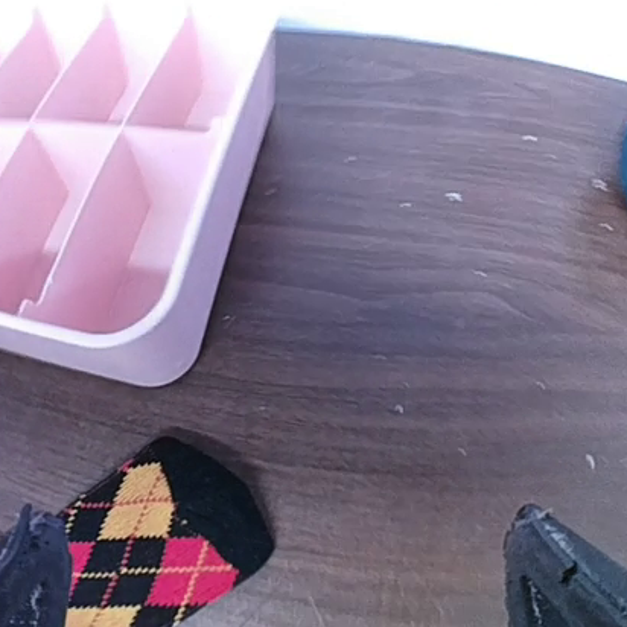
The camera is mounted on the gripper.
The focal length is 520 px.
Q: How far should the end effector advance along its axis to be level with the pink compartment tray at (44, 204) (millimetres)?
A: It's 214 mm.
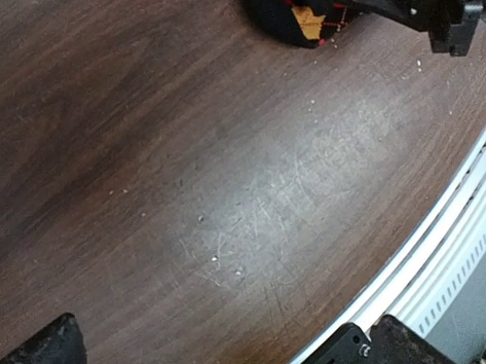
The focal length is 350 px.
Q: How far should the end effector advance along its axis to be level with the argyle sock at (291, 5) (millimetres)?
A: It's 199 mm.
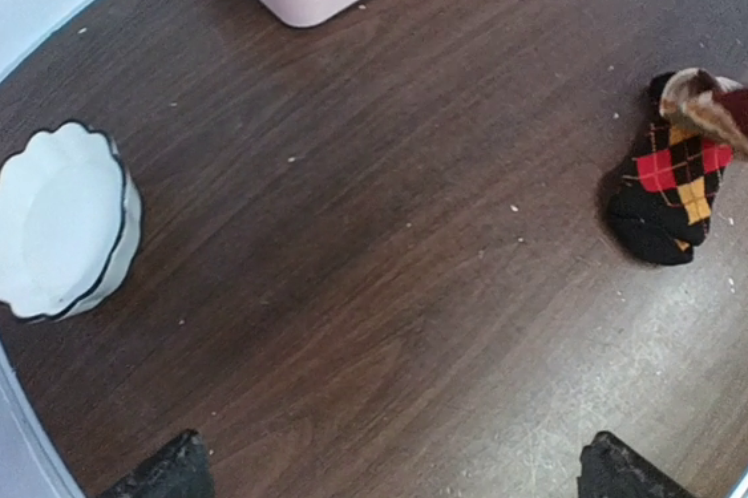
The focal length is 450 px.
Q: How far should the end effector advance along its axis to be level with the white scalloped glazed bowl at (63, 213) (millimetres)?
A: It's 186 mm.
